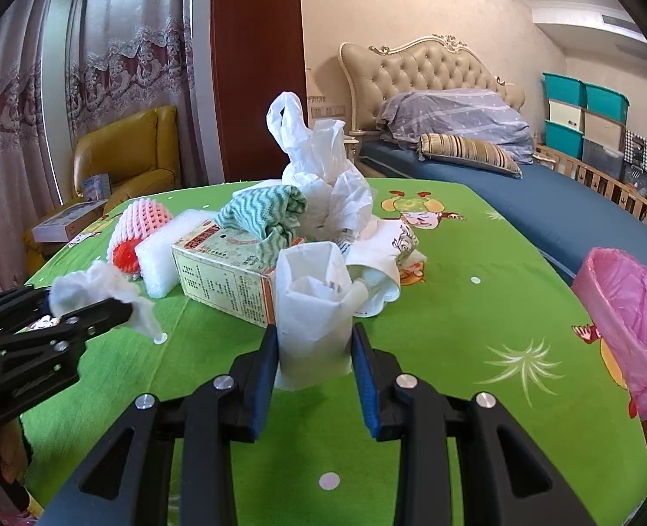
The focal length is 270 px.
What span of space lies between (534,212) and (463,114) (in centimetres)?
110.1

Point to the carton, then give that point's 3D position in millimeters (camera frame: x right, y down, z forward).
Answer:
[226,280], at (-69, 12, 180)

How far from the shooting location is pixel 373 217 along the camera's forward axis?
20.6 centimetres

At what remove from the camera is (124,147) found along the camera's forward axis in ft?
3.84

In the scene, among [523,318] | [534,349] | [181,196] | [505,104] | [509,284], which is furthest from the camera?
[505,104]

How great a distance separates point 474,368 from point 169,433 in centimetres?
17.4

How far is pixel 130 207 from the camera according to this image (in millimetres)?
241

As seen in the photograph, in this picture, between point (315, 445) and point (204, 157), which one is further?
point (204, 157)

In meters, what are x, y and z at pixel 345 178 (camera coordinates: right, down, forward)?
(0.017, -0.065, 0.198)

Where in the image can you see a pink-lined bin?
(624, 297)

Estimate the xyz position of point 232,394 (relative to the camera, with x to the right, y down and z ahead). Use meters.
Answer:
(-0.027, 0.039, 0.069)

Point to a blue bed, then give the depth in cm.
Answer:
(534,198), 82.7 cm

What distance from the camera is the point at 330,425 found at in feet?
0.42

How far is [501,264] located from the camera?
0.25 m

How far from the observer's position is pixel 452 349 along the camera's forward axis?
16.5cm

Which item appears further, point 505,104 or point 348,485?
point 505,104

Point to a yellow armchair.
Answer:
[129, 154]

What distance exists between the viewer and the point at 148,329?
5.34 inches

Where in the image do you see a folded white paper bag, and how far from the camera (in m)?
(312, 292), 0.099 m

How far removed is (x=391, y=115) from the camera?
1.49 metres

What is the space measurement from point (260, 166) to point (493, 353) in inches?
31.06

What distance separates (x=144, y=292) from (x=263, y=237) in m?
0.16
